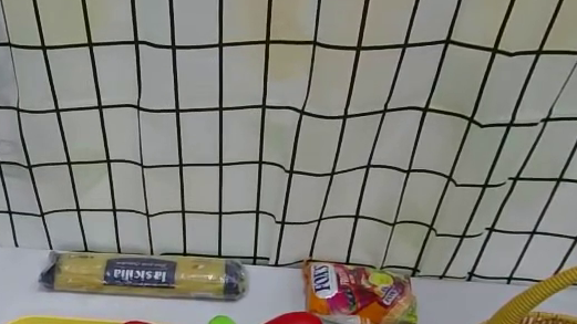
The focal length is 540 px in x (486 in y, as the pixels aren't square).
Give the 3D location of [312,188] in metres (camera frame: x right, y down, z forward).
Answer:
(0.029, 0.040, 0.717)

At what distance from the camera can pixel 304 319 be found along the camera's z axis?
0.584m

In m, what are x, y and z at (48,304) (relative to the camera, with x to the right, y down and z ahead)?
(-0.299, 0.198, 0.622)

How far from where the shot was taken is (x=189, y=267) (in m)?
0.686

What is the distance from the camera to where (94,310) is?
0.621 m

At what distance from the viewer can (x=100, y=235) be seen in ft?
2.457

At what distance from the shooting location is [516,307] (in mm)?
461

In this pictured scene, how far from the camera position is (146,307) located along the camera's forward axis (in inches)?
25.27

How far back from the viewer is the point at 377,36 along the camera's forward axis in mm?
617

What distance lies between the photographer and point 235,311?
25.63 inches

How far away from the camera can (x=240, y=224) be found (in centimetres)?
75.8

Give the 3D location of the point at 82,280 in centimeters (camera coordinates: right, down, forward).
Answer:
(-26.4, 16.8, 65.0)
